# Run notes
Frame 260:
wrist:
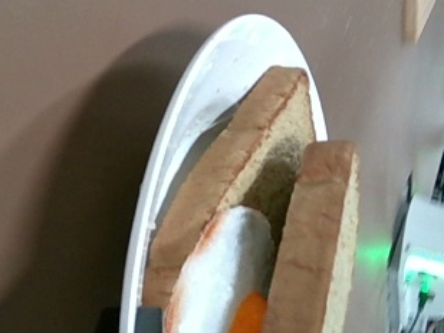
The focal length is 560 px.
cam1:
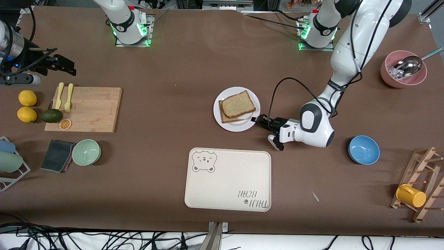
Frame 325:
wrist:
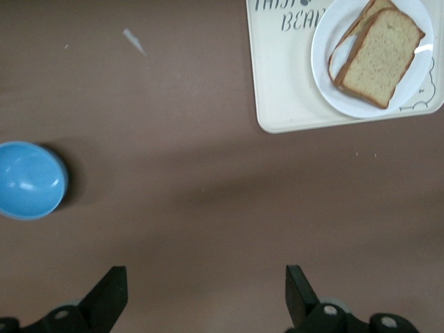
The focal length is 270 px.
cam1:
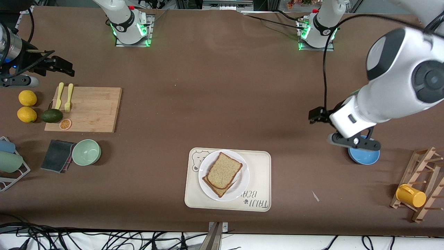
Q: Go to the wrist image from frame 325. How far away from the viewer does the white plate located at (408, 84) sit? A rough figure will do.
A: 49 cm
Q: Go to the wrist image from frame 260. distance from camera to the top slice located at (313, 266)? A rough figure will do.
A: 18 cm
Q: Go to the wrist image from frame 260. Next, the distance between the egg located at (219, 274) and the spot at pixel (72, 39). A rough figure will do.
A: 9 cm
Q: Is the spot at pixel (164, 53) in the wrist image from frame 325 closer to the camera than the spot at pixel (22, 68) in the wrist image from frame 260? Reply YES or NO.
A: NO
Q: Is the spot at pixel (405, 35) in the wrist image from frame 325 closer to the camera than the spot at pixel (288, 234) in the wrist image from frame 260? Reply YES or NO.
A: NO
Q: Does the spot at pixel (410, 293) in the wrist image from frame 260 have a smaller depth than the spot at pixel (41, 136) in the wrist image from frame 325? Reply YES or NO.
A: NO
